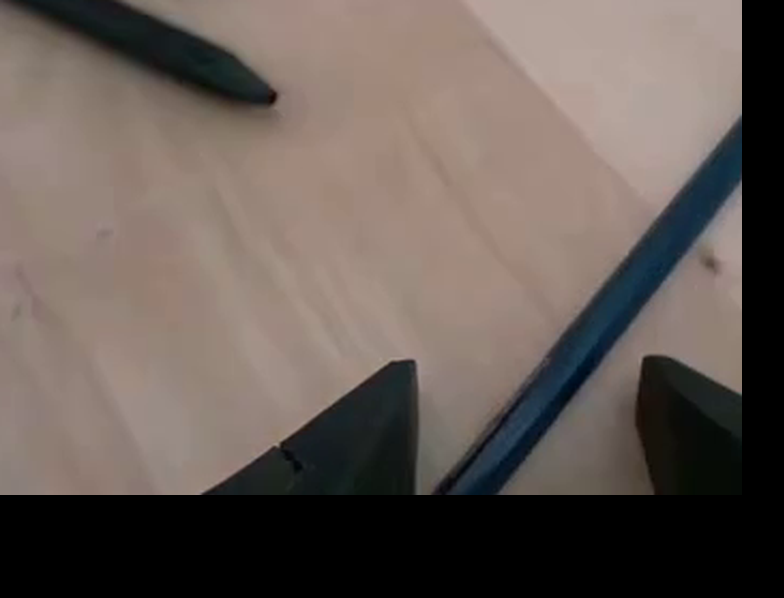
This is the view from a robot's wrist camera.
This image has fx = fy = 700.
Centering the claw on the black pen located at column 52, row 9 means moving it 3.5 in to the left and 2.2 in up.
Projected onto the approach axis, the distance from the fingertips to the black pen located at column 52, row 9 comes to 1.7 in.
